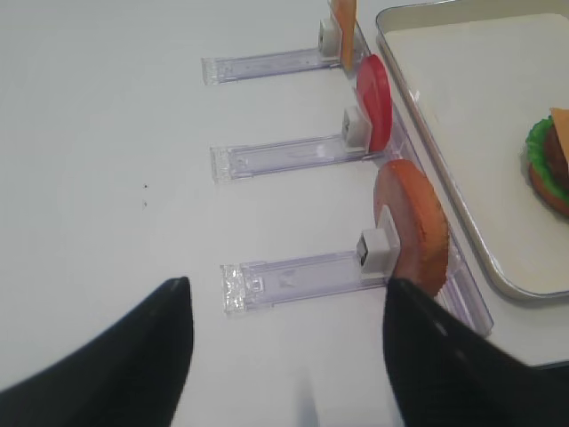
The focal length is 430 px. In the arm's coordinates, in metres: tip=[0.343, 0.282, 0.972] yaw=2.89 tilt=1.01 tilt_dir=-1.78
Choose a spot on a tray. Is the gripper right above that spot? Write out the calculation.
Tray: at (478, 67)
Where the gripper would land: (308, 422)
Error right in the image ~ 0.199 m
Error up in the image ~ 0.343 m
Image right, in the arm's axes = (cos(yaw), sin(yaw)) = (cos(2.89), sin(2.89)) = (-0.969, 0.249)
Image up, in the arm's axes = (-sin(yaw), cos(yaw)) = (-0.249, -0.969)
Move = error right * image right + error up * image up = 0.199 * (-0.969, 0.249) + 0.343 * (-0.249, -0.969) = (-0.278, -0.283) m
New position = tip + move = (0.343, 0.282) + (-0.278, -0.283) = (0.065, -0.001) m
Distance to move = sqrt((-0.278)**2 + (-0.283)**2) = 0.397 m
Lined up (within 0.02 m)? 0.397 >= 0.02, so no
